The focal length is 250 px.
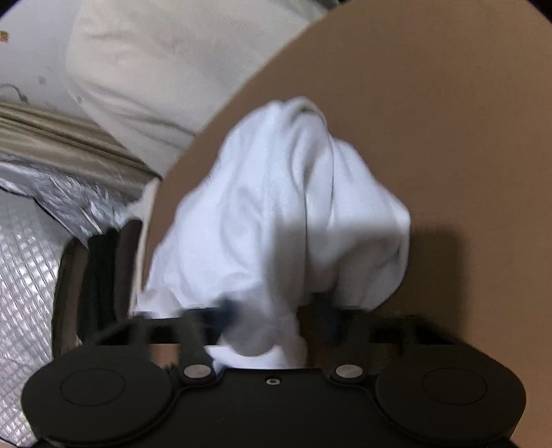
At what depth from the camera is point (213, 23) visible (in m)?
0.430

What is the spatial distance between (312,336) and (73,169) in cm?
137.4

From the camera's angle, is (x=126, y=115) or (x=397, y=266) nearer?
(x=397, y=266)

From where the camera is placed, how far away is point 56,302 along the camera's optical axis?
0.855 metres

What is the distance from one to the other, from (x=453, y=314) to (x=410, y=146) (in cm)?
11.5

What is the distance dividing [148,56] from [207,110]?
0.770ft

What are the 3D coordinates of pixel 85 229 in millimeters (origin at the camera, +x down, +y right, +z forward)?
(-61, -977, 1099)

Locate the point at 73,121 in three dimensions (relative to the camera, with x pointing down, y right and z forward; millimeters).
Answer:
(-667, -1110, 1013)

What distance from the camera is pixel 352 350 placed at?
66mm

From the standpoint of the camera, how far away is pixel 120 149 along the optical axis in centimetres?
112.6

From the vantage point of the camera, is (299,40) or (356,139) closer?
(356,139)

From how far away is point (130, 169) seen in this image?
1166 millimetres

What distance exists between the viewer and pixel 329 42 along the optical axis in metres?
0.257

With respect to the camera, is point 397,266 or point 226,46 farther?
point 226,46

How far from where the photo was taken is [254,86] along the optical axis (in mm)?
388

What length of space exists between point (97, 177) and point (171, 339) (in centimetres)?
133.7

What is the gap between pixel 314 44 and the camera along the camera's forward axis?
0.927 ft

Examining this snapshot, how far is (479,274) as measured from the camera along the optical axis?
10.5cm

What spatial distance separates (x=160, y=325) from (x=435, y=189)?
16.3cm

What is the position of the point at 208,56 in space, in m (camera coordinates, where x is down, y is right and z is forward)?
(-0.451, -0.153, 0.500)

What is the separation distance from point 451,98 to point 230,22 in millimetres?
544

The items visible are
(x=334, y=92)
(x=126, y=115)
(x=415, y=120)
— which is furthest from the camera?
(x=126, y=115)

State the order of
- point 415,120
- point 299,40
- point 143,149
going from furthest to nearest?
point 143,149
point 299,40
point 415,120
